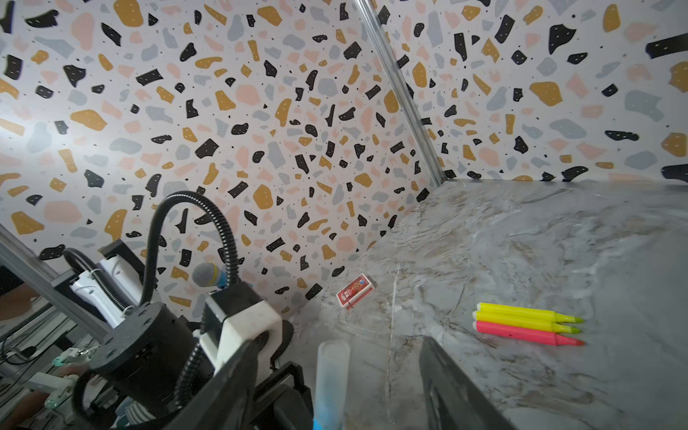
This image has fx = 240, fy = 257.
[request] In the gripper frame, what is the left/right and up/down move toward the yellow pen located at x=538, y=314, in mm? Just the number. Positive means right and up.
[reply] 281, -182
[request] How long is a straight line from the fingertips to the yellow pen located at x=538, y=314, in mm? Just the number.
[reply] 378
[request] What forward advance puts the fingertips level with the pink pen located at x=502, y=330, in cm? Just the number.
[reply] 17.3
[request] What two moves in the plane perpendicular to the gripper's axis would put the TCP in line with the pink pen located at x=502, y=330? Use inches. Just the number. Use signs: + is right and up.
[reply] 9.4, -8.2
